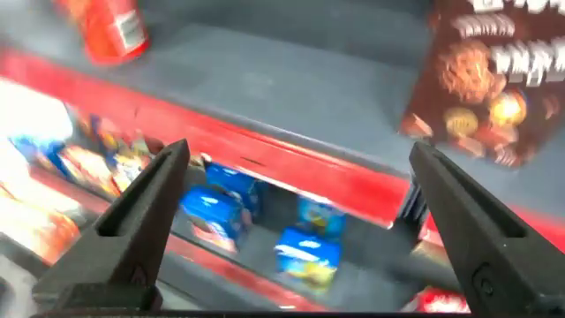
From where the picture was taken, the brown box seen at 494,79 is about 175 millimeters away.
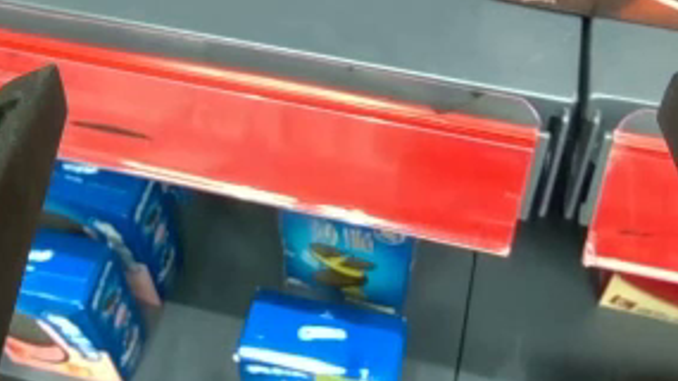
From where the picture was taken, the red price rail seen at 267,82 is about 225 millimeters away.
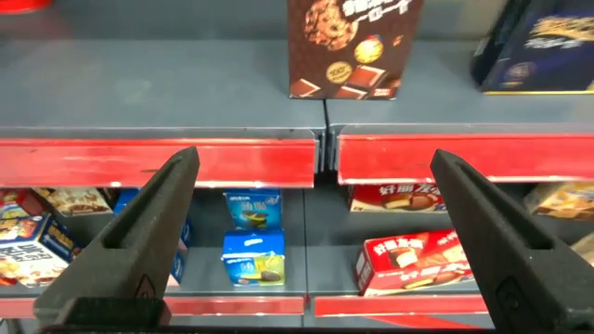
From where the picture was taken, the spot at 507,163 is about 246 millimeters away.
